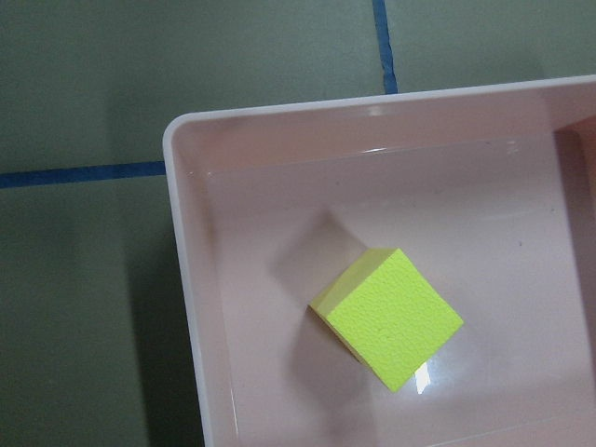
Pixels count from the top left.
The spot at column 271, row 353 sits 30.5 centimeters from the camera.
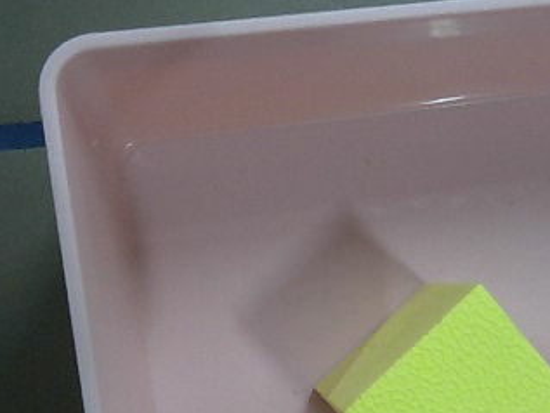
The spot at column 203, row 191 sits 31.2 centimeters from the camera.
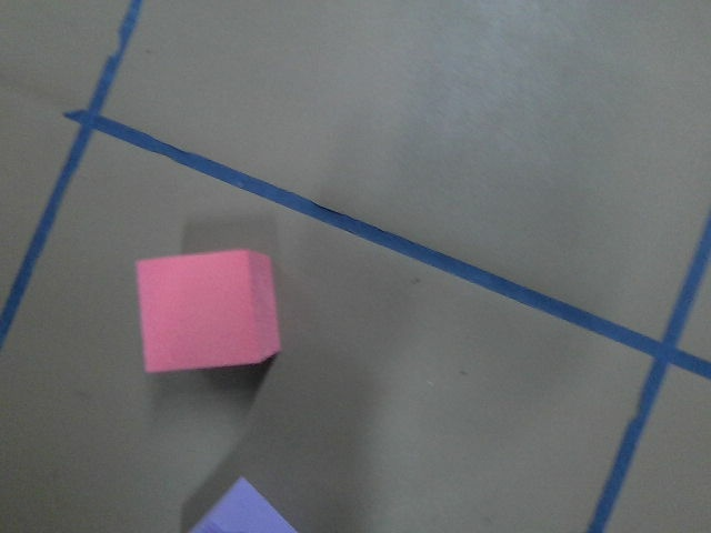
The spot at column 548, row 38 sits 32.7 centimeters from the camera.
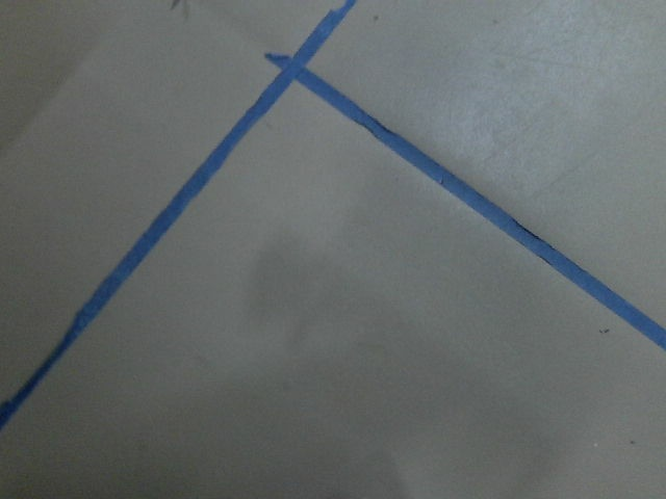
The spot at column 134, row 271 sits 27.6 centimeters from the camera.
